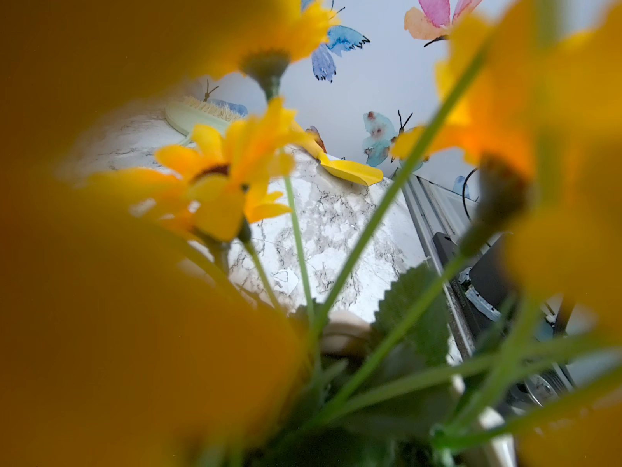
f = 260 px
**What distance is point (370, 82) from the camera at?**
44.6 cm, roughly.

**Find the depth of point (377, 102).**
Around 46.1 cm.

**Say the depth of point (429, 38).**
Estimated at 40.2 cm.

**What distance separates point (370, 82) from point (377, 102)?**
The distance is about 3.4 cm.

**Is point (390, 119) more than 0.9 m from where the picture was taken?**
no

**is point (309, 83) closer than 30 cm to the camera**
no

